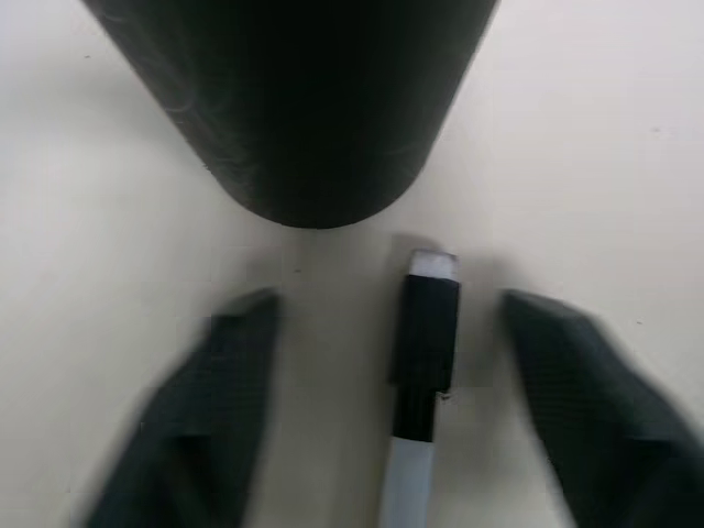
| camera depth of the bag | no bag in view |
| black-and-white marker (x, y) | <424, 330> |
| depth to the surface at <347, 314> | 0.105 metres |
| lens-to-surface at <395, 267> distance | 0.109 metres |
